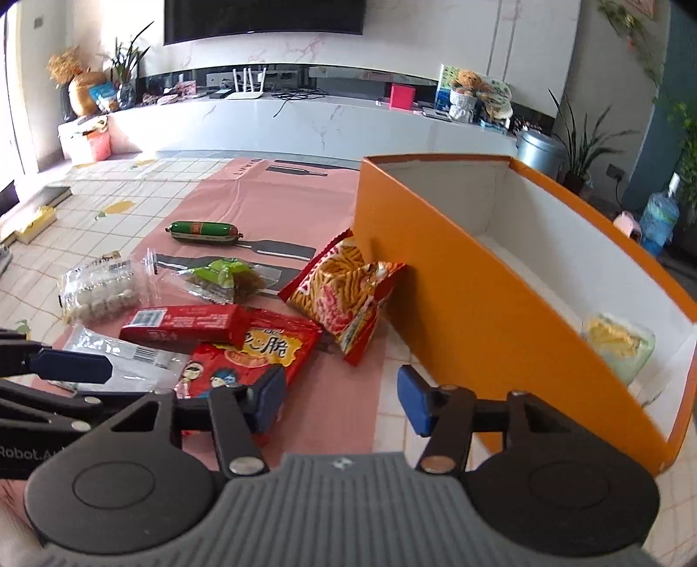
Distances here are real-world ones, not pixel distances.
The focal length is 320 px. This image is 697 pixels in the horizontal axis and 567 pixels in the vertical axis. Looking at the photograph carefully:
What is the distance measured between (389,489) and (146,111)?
2.168 m

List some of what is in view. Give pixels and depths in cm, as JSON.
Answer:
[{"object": "long white counter", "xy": [305, 127], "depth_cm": 150.6}, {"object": "box", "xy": [479, 305], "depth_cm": 17.5}, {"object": "cartoon bag", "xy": [248, 362], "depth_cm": 20.3}, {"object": "pale green pack", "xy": [619, 345], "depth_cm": 17.7}]

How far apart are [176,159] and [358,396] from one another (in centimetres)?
54.9

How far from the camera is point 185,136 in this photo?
1580 millimetres

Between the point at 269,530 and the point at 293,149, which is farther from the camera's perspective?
the point at 293,149

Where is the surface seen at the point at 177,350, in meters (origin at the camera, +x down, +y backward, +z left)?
(0.043, -0.224, 0.126)

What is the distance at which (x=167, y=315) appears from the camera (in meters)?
0.223

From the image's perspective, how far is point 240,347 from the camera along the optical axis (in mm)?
212

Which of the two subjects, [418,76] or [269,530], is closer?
[269,530]

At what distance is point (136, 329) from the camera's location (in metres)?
0.219

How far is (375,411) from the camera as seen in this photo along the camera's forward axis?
0.214 metres

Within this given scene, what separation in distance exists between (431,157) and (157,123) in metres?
1.939

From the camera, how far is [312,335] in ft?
0.772

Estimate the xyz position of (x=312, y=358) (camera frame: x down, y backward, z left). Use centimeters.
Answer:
(4.8, -24.0, 2.3)

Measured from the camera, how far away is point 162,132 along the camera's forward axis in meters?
1.566

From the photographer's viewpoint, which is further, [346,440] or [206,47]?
[206,47]

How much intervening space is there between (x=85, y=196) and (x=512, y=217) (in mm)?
661

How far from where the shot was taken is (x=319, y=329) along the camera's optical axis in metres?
0.243
